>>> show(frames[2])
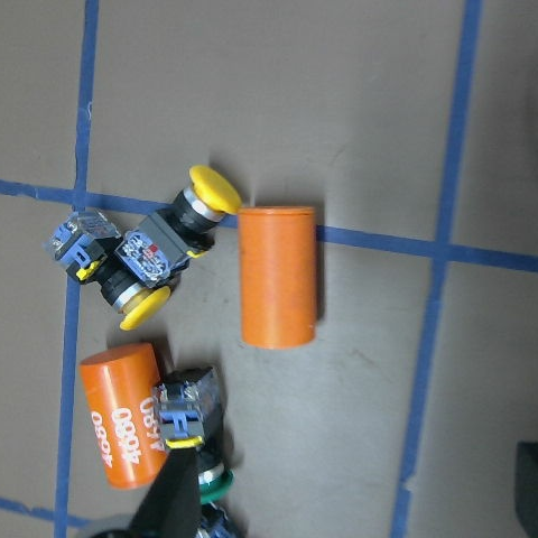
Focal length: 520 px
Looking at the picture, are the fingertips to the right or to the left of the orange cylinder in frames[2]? right
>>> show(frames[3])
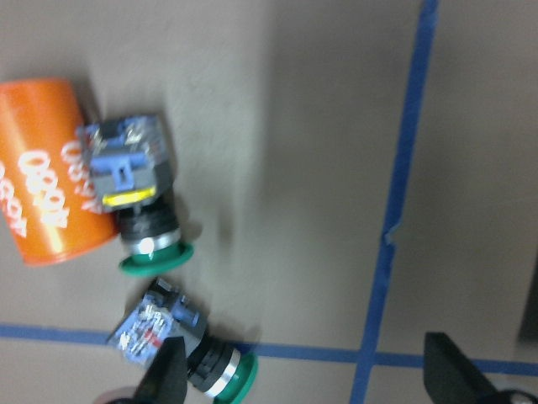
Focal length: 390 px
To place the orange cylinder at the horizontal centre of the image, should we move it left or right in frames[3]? right
